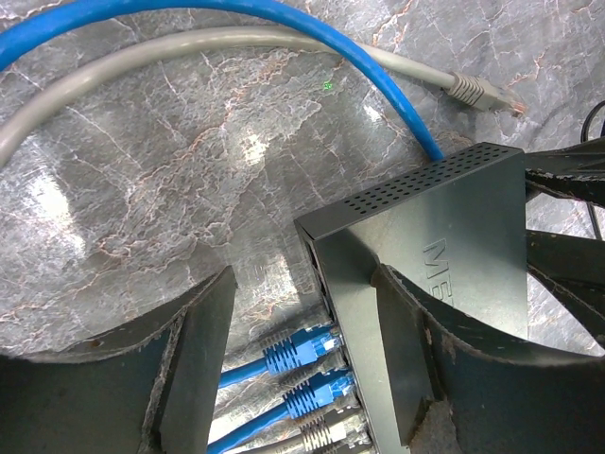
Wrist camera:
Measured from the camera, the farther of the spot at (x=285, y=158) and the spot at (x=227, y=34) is the spot at (x=285, y=158).
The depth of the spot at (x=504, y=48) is 0.179 m.
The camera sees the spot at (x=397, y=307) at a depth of 0.119 m.
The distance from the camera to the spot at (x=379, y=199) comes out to 0.152 m.
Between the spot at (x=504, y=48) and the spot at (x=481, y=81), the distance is 0.029 m.
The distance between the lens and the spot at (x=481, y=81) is 0.168 m.
